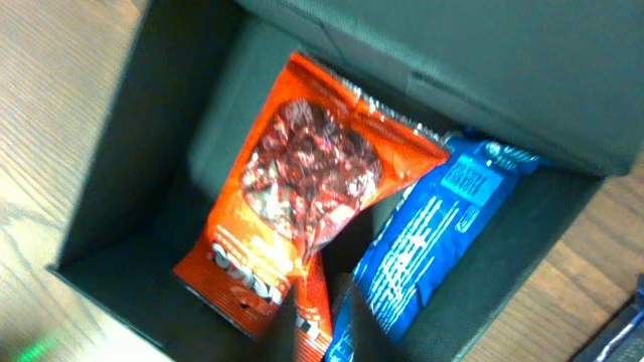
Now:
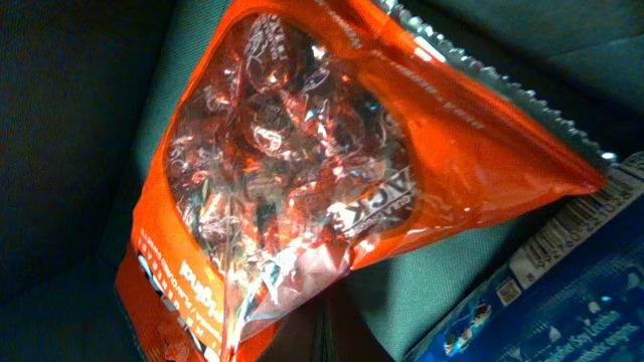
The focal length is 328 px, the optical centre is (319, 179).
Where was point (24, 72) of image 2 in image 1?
[147, 104]
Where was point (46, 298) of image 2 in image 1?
[126, 250]
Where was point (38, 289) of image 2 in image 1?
[120, 244]
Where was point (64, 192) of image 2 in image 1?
[145, 178]
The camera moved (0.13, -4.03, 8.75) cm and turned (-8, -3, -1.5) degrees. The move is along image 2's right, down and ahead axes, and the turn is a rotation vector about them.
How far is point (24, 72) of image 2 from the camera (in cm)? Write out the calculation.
In image 1: (147, 104)
Lens distortion: small
Without the rotation = (147, 104) rotated by (8, 3, 1.5) degrees = (164, 52)
Parallax in x = 164 - 24 = 140 px
Pixels from centre = 164 - 319 = -155 px
Depth = (focal length · move right - pixels from centre · move ahead) / parallax = (328 · 0.13 - (-155) · 8.75) / 140 = (42.64 - (-1356.25)) / 140 = 1398.89 / 140 = 10.0 cm
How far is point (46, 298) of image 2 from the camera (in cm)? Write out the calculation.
In image 1: (126, 250)
Lens distortion: small
Without the rotation = (126, 250) rotated by (8, 3, 1.5) degrees = (151, 197)
Parallax in x = 151 - 46 = 105 px
Pixels from centre = 151 - 319 = -168 px
Depth = (focal length · move right - pixels from centre · move ahead) / parallax = (328 · 0.13 - (-168) · 8.75) / 105 = (42.64 - (-1470)) / 105 = 1512.64 / 105 = 14.4 cm
